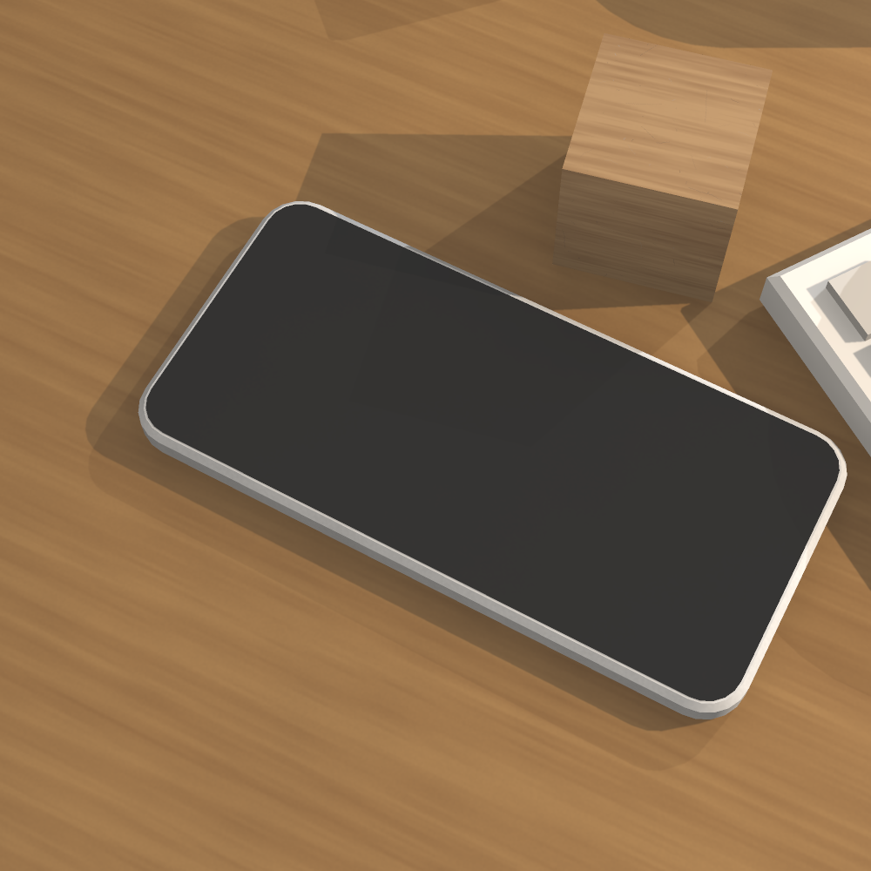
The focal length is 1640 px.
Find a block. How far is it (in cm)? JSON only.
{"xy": [658, 165], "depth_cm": 36.1}
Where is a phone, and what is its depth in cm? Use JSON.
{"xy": [500, 455], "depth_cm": 36.5}
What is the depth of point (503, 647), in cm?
35.4
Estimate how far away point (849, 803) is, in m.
0.34
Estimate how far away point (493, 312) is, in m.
0.38
